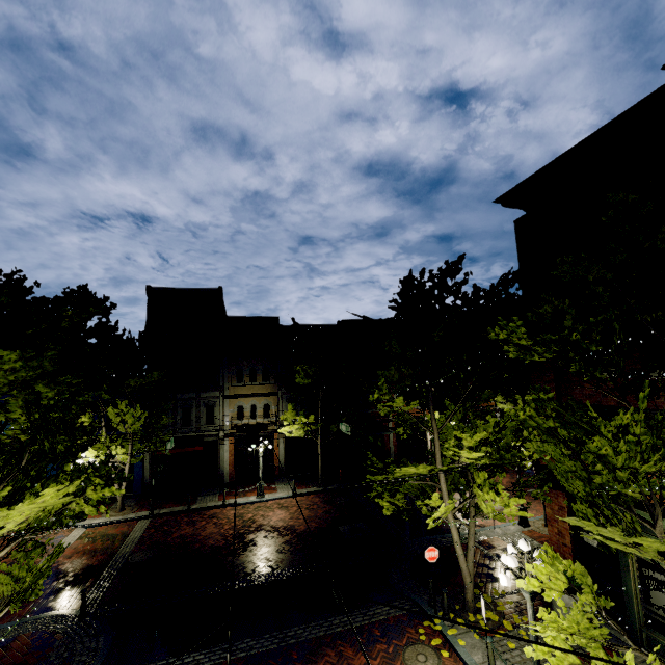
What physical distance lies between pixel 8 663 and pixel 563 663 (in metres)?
14.1

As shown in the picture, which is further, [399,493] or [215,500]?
[215,500]

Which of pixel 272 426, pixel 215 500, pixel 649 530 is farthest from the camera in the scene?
pixel 272 426

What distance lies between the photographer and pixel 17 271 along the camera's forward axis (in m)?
6.16

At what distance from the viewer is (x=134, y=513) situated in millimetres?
19250

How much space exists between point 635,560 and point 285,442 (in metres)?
20.7

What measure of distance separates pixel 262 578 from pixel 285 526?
4301mm

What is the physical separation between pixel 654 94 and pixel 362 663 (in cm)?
1613

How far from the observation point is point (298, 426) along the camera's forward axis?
70.2 ft

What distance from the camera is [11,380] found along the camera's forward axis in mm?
5828

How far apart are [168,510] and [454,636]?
54.2 feet

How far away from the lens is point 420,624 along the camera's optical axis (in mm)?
10234

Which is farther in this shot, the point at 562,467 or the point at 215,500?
the point at 215,500

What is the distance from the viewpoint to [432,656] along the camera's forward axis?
29.9 ft

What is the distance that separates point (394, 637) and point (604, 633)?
6628 mm

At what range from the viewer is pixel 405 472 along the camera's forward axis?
373 inches

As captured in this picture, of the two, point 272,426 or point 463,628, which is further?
point 272,426

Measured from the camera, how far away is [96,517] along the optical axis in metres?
19.0

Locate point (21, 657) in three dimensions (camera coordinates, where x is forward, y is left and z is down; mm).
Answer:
(9656, 9038, 9430)

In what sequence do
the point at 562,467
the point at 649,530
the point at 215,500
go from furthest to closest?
the point at 215,500
the point at 649,530
the point at 562,467

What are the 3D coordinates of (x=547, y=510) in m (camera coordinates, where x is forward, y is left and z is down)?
(11.37, -7.34, 6.09)

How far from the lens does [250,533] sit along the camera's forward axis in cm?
1655

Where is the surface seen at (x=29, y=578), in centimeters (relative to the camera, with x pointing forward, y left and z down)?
(766, 697, 566)
